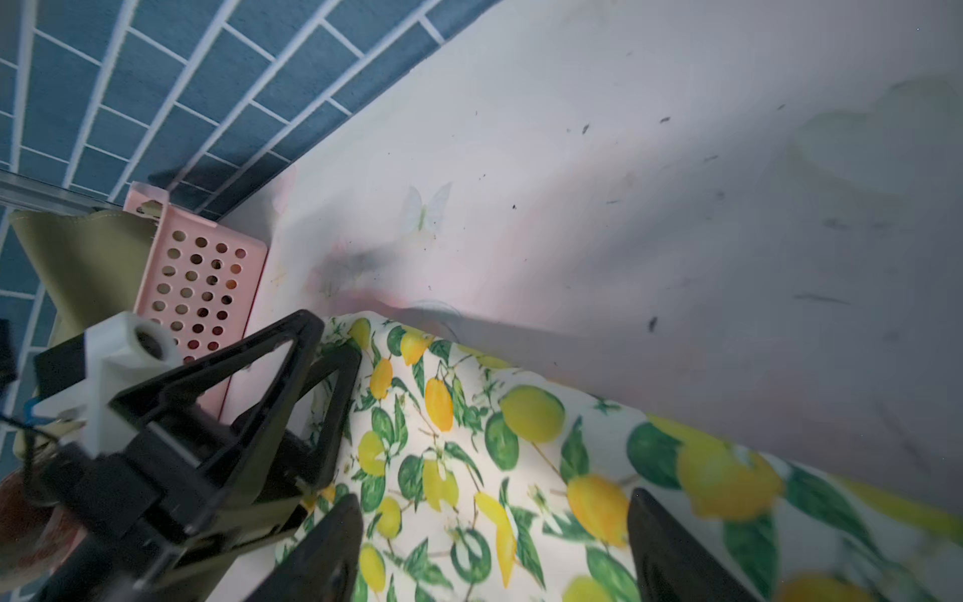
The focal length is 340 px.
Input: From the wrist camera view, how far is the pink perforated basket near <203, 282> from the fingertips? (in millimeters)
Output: 344
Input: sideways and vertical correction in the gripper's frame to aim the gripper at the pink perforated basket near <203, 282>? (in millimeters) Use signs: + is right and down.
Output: (-256, 26)
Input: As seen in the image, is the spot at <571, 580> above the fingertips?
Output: no
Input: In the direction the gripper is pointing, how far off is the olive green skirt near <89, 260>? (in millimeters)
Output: 226
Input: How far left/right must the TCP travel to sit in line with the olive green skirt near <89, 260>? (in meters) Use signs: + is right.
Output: -0.346
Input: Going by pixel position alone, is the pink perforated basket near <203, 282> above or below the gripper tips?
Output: above
